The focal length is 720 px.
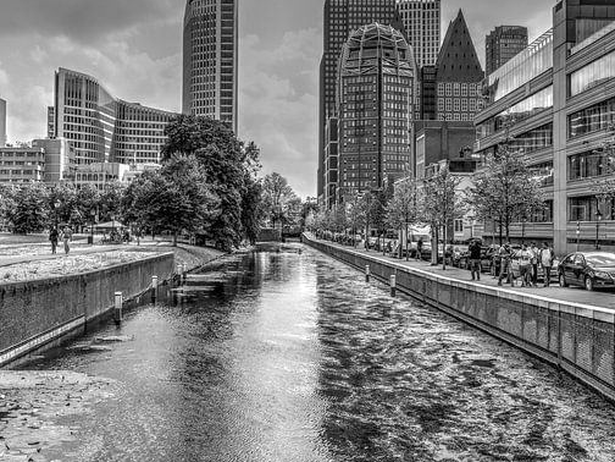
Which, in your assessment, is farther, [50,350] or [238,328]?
[238,328]

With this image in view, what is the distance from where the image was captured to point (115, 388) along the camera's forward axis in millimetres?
17808

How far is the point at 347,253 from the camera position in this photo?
77.4 meters

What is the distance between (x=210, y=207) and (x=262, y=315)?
45185 millimetres

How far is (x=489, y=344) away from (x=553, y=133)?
42.0 metres

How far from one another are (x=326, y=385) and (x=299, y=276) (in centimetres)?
3812

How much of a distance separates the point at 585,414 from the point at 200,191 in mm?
55681

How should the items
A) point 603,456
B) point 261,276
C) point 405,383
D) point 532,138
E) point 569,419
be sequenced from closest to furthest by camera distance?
point 603,456 < point 569,419 < point 405,383 < point 261,276 < point 532,138

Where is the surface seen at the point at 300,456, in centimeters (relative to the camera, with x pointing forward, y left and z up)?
(1265, 12, -392)

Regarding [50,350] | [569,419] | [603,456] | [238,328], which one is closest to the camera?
[603,456]

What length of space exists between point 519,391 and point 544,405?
134 cm

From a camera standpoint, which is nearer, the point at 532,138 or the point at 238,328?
the point at 238,328

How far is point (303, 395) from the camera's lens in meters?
17.1

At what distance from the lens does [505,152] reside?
38.7m

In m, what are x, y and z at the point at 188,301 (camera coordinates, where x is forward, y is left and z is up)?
(38.16, 6.30, -3.70)

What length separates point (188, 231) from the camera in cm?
7253

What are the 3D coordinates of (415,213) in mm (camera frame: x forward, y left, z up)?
(67970, -10268, 1698)

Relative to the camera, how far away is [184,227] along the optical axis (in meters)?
68.8

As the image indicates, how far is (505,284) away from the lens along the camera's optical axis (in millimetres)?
31453

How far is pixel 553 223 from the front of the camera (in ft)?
203

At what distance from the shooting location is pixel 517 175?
39882 mm

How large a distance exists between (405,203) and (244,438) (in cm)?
5655
